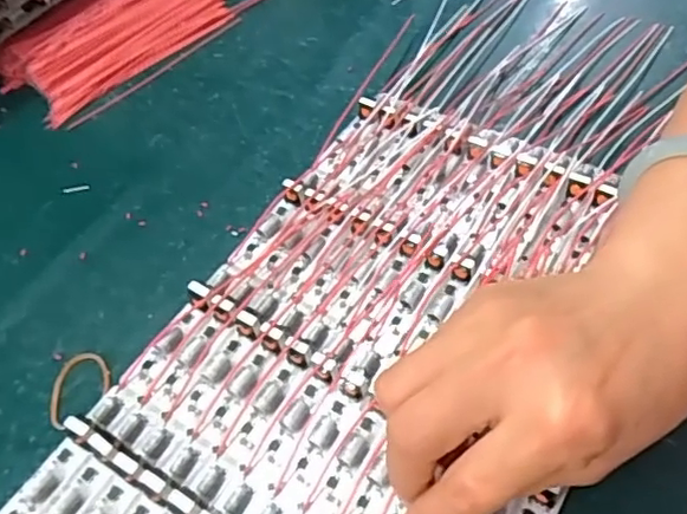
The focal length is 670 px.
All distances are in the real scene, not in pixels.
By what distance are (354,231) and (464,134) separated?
0.089m

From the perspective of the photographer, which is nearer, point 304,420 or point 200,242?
point 304,420

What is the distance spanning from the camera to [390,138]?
38.0 cm

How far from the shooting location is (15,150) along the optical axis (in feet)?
1.393

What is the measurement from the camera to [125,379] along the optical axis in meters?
0.325

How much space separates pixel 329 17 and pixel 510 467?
14.31 inches

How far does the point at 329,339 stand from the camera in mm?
324

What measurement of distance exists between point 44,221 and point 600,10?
0.376m

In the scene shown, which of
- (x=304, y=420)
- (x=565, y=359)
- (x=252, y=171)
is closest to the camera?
(x=565, y=359)

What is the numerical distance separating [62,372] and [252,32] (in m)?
0.264

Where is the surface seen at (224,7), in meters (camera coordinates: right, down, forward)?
(-0.088, -0.185, 0.487)

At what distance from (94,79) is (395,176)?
21.7 centimetres

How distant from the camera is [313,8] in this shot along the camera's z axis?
484 millimetres

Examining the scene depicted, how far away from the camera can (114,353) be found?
33.4 centimetres

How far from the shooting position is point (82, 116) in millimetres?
435

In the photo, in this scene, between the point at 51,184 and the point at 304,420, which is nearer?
the point at 304,420

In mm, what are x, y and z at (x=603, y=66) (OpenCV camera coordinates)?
(167, -122, 403)

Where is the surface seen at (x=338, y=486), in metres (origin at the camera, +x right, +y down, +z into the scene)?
(-0.001, 0.092, 0.285)

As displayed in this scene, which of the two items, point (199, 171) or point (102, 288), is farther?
point (199, 171)

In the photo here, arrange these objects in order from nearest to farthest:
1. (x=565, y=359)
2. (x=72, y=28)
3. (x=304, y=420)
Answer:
(x=565, y=359)
(x=304, y=420)
(x=72, y=28)

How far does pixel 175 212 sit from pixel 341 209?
0.316 ft

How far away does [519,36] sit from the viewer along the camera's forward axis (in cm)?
43.1

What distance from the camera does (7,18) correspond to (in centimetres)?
46.9
